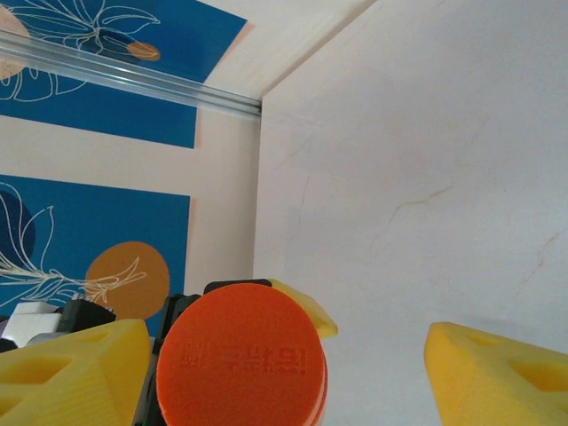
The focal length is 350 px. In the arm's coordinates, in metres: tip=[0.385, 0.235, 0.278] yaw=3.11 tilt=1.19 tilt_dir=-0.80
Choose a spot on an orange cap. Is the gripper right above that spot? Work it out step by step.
Orange cap: at (249, 377)
Spot straight below the gripper: (287, 337)
Error right in the image ≈ 0.000 m
Error up in the image ≈ -0.009 m
Image right, in the arm's axes = (cos(yaw), sin(yaw)) = (cos(3.11), sin(3.11)) = (-1.000, 0.032)
Image up, in the arm's axes = (-sin(yaw), cos(yaw)) = (-0.032, -1.000)
Move = error right × image right + error up × image up = 0.000 × (-1.000, 0.032) + (-0.009) × (-0.032, -1.000) = (0.000, 0.009) m
New position = tip + move = (0.385, 0.235) + (0.000, 0.009) = (0.385, 0.244) m
Distance to move = √(0.000² + 0.009²) = 0.009 m
Lined up (within 0.02 m)? 0.009 < 0.02, so yes
